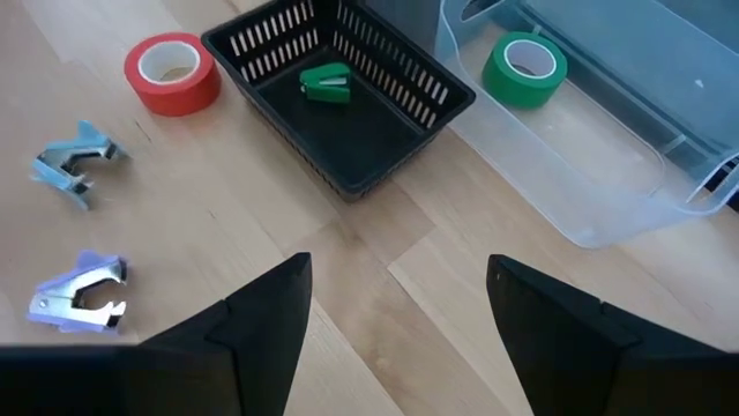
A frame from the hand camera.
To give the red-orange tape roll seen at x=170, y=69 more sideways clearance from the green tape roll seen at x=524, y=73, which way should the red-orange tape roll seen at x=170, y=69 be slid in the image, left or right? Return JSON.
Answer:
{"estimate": "left"}
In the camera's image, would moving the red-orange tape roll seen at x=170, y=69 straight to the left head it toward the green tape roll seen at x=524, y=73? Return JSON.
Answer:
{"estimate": "no"}
